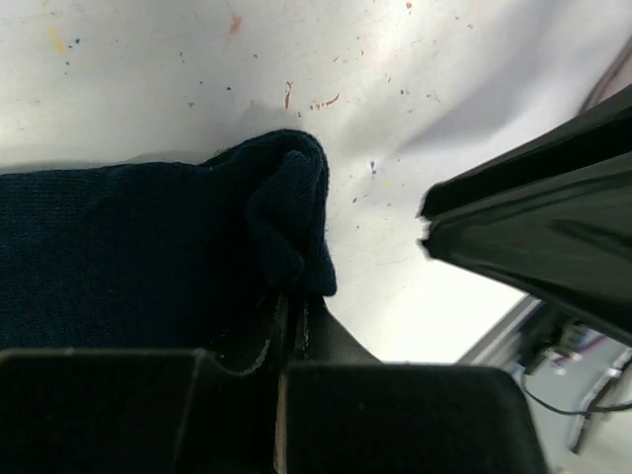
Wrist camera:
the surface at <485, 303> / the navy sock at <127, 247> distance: 9.5 in
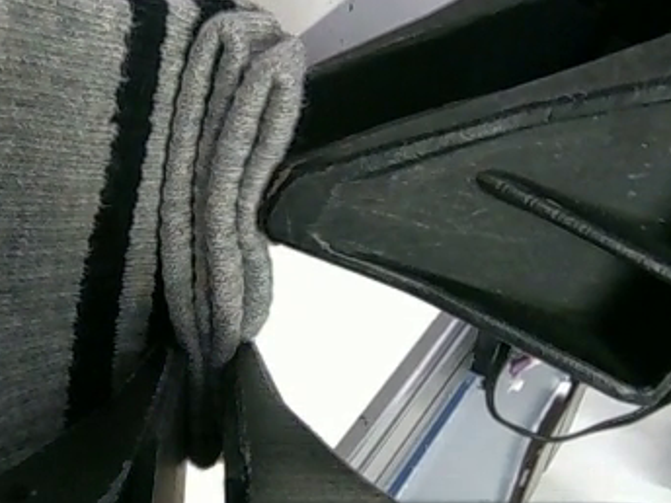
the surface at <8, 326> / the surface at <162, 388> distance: 1.0 in
